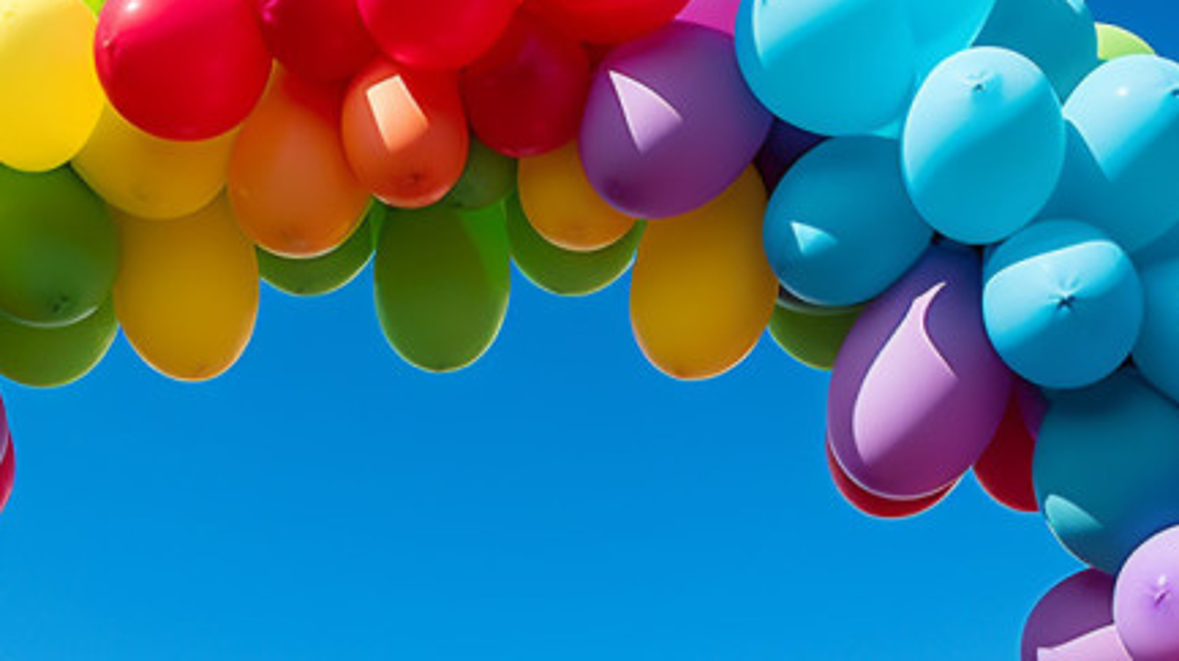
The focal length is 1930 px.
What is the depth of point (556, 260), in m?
4.746
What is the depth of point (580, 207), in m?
4.344
